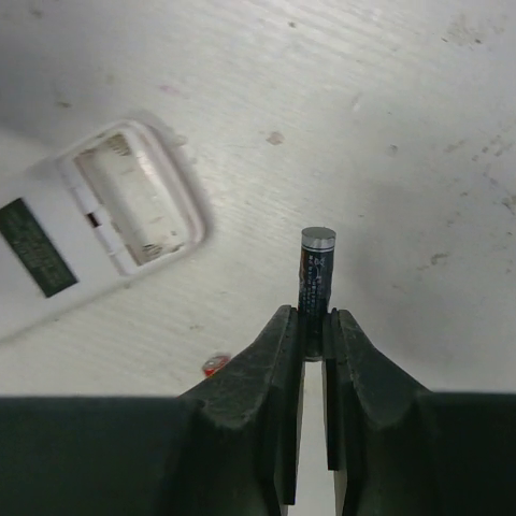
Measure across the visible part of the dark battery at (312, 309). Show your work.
Actual size: about 4.1 cm
Endpoints: (309, 360), (319, 227)
Apparent size = sqrt((319 - 309)^2 + (360 - 227)^2) = 133 px
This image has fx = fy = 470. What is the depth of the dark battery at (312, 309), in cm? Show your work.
Distance from the camera = focal length * actual size / apparent size = 470 * 4.1 / 133 = 14.5 cm
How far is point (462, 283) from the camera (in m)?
0.18
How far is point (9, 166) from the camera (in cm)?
18.4
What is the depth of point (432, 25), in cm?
15.8
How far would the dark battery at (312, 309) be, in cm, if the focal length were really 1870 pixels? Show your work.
Distance from the camera = focal length * actual size / apparent size = 1870 * 4.1 / 133 = 57.6 cm
